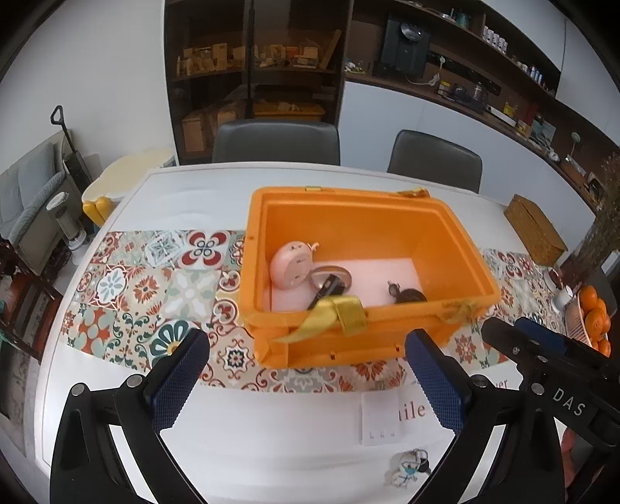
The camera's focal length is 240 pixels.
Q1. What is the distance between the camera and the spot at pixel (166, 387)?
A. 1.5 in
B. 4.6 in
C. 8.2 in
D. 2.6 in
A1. D

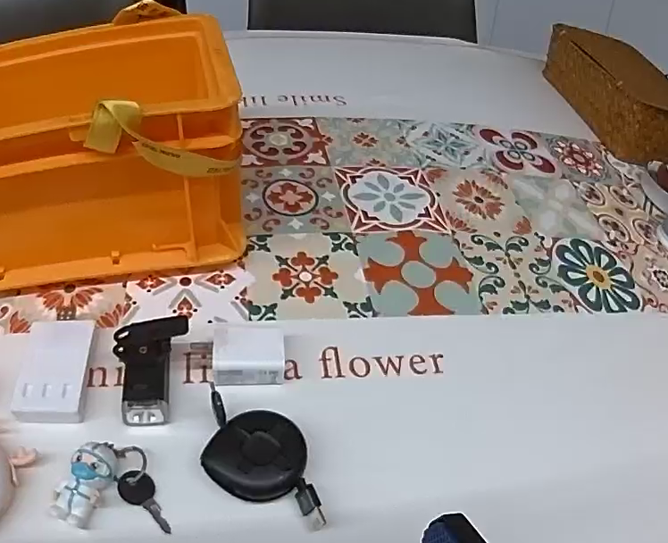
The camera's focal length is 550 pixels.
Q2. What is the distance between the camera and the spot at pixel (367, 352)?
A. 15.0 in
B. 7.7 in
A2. A

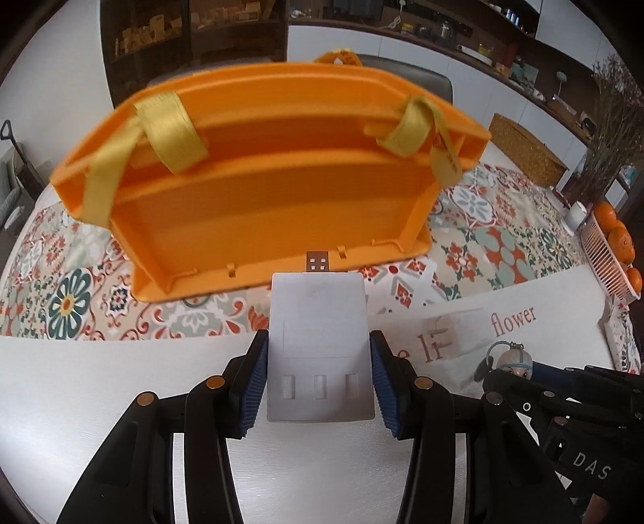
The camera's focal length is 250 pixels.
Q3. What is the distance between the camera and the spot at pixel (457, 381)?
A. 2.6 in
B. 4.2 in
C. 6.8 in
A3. C

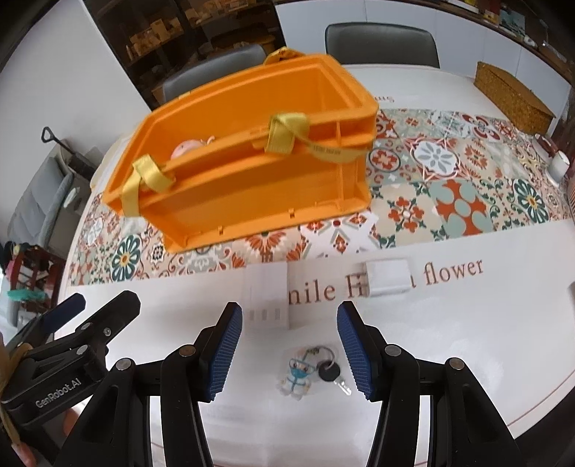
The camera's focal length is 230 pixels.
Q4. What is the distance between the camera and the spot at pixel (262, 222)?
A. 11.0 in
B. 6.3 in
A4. A

